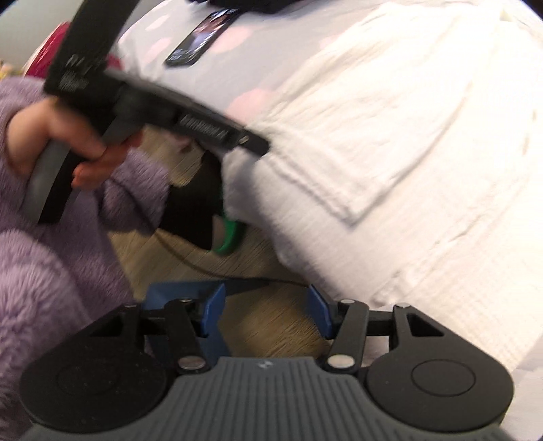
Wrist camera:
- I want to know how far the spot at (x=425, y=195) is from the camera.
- about 17.2 cm
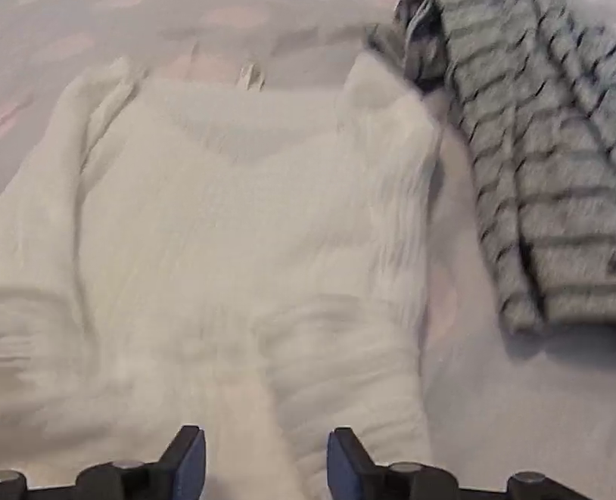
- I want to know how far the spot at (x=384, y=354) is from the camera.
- about 21.6 cm
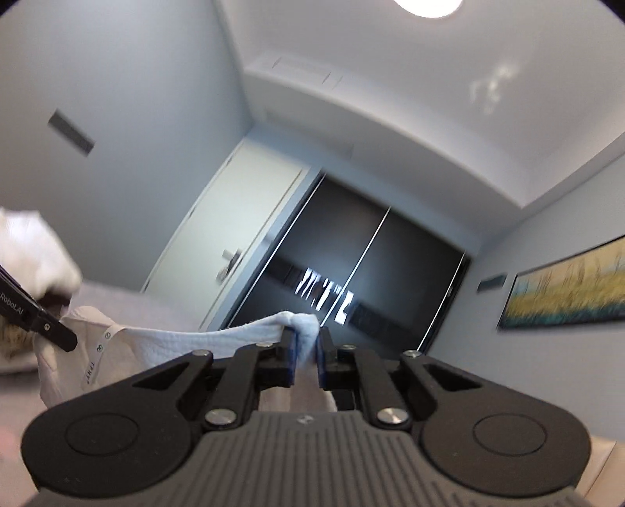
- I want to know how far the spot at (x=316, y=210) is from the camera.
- about 288.9 cm
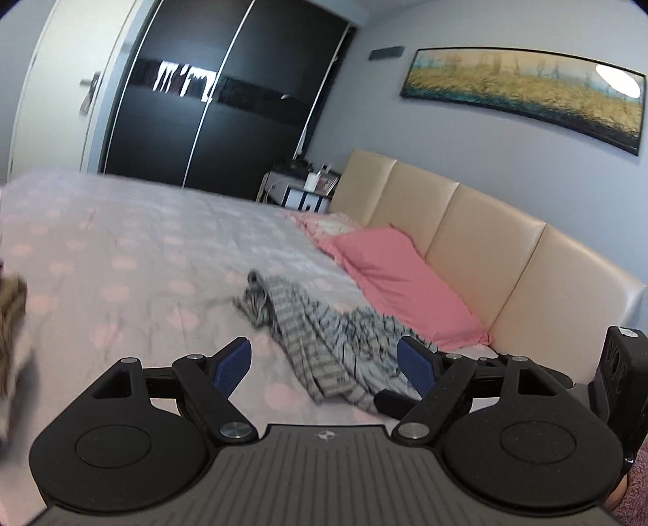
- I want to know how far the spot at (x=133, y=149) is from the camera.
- about 198.4 cm
